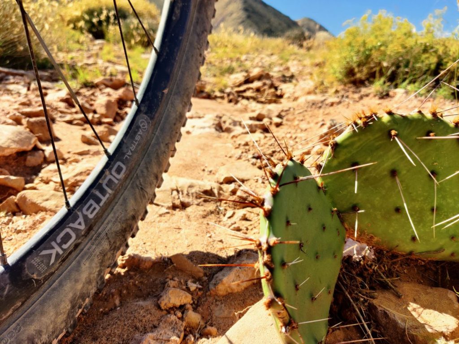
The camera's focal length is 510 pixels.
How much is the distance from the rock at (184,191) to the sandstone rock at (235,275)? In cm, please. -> ~24.9 cm
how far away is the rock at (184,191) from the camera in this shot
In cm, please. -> ~94.0 cm
